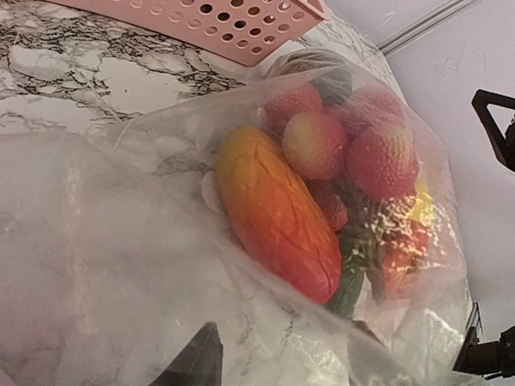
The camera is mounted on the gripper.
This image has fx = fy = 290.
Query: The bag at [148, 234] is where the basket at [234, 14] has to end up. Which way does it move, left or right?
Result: Left.
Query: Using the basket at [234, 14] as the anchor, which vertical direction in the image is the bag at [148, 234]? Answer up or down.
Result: Down.
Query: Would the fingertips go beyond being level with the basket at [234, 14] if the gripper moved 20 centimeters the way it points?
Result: Yep.
